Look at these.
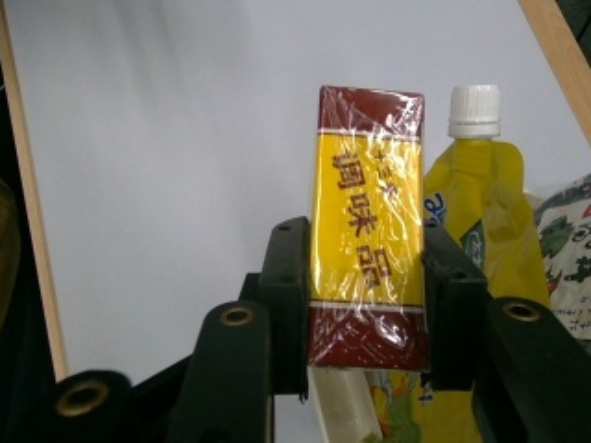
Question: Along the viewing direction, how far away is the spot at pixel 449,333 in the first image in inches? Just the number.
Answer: 3.0

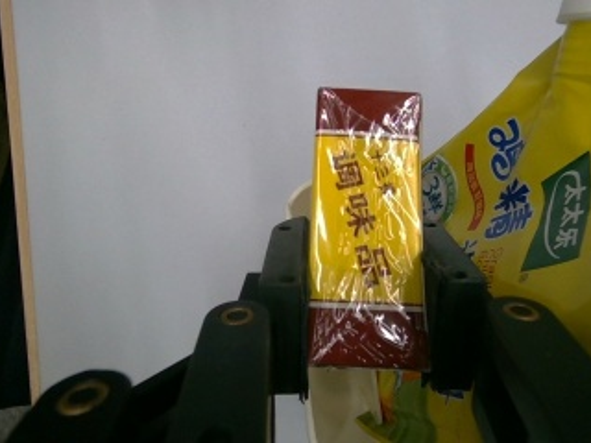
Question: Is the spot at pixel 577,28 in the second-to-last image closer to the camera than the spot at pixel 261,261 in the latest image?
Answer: nope

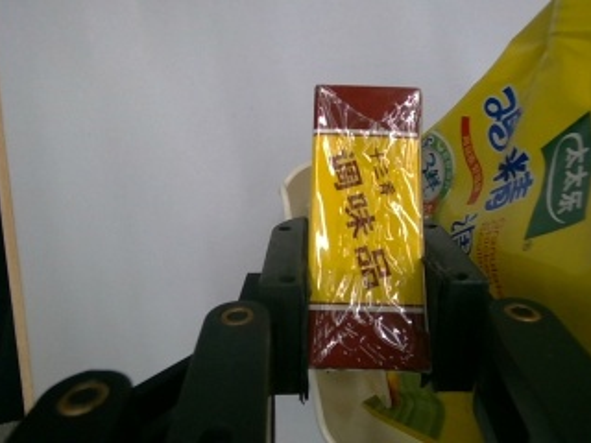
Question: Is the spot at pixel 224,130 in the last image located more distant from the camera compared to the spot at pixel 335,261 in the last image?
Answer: yep

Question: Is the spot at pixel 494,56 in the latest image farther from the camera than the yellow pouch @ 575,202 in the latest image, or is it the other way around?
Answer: spot at pixel 494,56 in the latest image

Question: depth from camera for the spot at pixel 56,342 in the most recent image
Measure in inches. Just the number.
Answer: 9.6

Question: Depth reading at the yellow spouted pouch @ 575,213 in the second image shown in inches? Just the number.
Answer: 4.0

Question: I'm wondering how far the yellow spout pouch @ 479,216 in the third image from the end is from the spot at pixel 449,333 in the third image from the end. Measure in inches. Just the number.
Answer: 4.1

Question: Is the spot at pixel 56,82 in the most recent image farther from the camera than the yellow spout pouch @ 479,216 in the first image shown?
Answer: yep

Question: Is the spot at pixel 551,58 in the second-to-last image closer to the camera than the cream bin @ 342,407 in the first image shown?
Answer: yep

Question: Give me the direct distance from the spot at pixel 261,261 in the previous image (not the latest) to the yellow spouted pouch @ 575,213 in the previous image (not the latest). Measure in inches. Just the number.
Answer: 7.6

